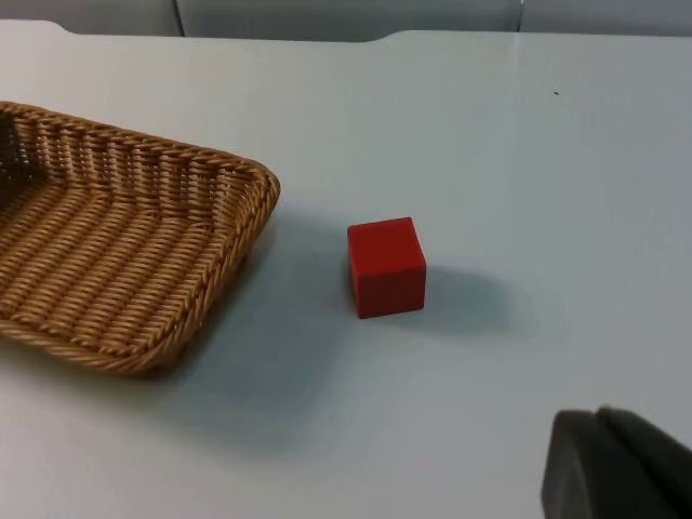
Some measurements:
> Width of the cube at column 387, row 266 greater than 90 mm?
no
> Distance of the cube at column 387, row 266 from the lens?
The camera is 46.0 cm from the cube at column 387, row 266.
